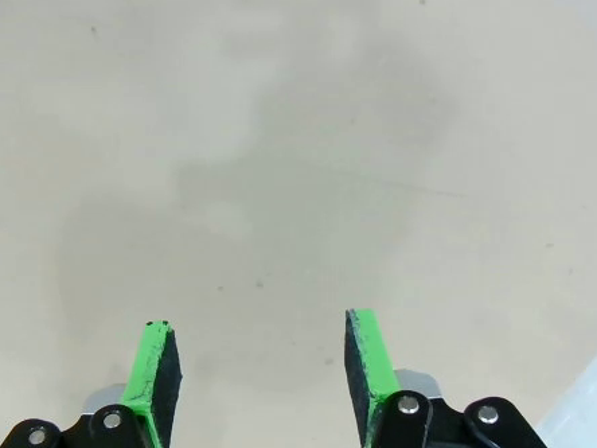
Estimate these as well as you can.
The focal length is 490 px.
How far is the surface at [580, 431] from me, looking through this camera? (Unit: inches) 44.3in.
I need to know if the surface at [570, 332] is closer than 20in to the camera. Yes.
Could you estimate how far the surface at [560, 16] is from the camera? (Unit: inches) 10.9in.
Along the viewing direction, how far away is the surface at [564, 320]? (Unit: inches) 14.1in.
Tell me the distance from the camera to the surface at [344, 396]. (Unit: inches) 14.2in.
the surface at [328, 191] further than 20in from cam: No.
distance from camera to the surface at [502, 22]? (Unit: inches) 10.9in.
